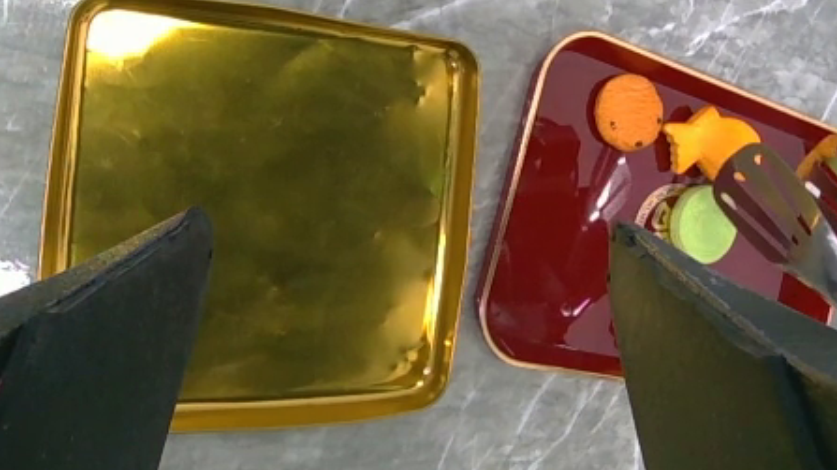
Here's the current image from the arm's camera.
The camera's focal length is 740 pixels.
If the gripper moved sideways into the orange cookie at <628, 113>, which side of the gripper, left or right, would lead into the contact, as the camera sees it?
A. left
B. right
B. right
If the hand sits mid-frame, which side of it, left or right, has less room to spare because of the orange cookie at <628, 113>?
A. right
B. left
A. right
